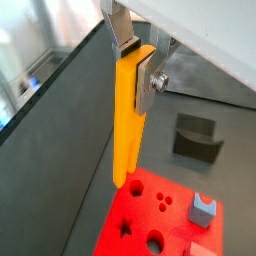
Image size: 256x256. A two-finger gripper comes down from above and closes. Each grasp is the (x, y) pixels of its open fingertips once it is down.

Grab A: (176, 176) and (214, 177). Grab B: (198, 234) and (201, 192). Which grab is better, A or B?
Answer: B

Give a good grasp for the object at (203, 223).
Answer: [[180, 205], [220, 222]]

